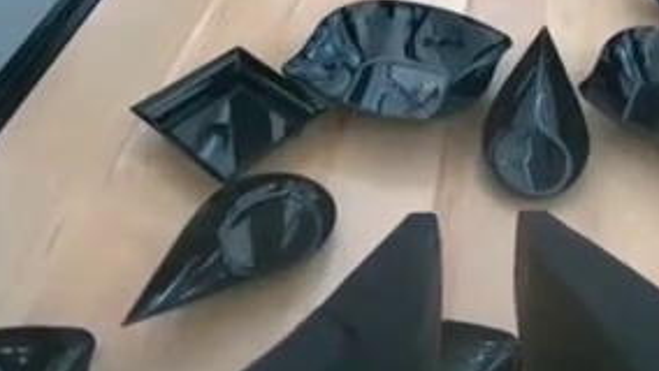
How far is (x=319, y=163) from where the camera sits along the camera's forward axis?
0.34 metres

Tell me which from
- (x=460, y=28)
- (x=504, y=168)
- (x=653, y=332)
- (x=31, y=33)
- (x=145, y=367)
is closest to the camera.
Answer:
(x=653, y=332)

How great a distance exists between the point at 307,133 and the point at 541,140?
10.6 cm

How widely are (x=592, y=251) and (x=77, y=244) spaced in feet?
0.84

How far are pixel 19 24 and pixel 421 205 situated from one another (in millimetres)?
235

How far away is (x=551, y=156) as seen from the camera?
0.33 meters

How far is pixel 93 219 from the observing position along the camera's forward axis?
0.32m

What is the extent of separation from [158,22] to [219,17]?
3.1 centimetres

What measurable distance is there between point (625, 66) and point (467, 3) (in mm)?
108

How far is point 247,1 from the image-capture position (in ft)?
1.37

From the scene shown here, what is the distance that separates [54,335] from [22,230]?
7.2 centimetres

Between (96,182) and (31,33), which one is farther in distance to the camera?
(31,33)

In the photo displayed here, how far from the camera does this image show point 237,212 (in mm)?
302

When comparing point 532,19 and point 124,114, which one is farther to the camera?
point 532,19

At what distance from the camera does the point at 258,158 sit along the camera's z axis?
33.3 cm

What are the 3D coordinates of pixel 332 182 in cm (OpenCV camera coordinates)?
(0.2, -0.2, 33.0)

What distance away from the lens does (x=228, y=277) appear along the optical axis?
282 mm

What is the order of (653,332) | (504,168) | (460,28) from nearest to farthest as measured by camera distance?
(653,332) < (504,168) < (460,28)

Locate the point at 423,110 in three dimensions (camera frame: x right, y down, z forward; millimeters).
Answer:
(42, -34, 334)

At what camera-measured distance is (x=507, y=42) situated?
0.36 meters

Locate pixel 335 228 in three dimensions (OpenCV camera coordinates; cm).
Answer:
(0.3, 1.7, 31.3)

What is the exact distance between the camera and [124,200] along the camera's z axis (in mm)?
324

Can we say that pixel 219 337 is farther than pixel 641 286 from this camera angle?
Yes
